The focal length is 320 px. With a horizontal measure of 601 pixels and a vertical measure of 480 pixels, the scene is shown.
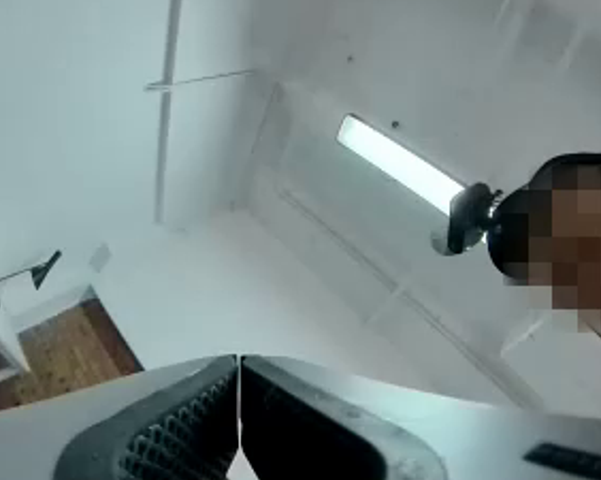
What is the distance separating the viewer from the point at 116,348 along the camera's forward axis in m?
1.918

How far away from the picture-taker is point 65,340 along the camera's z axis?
1790 millimetres

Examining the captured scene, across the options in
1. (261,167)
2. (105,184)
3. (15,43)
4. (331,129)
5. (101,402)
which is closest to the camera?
(101,402)

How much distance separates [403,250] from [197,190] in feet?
5.260

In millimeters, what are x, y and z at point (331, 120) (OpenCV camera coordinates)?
(239, -845, 2219)

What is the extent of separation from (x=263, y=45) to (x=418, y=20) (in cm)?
101.2

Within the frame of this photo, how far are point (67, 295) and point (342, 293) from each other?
2.092m

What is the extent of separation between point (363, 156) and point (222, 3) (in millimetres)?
1168

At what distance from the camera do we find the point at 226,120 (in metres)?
2.119

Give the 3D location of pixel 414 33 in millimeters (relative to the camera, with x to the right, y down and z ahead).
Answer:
(764, -1259, 1773)

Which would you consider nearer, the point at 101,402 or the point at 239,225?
the point at 101,402

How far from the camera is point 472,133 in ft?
6.054

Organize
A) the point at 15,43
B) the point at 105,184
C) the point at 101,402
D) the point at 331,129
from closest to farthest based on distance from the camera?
the point at 101,402 < the point at 15,43 < the point at 105,184 < the point at 331,129

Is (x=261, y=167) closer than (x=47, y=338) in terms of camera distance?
No

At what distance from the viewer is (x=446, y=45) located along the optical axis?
1.705 m

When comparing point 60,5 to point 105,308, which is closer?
point 60,5

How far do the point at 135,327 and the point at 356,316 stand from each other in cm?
169.2

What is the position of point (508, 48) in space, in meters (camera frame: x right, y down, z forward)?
(1.217, -1.020, 1.526)

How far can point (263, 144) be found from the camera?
2.600m

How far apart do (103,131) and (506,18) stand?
234.3 cm

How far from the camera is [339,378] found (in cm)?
9.3

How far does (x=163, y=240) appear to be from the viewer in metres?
2.440

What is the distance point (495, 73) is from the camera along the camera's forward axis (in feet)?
5.345
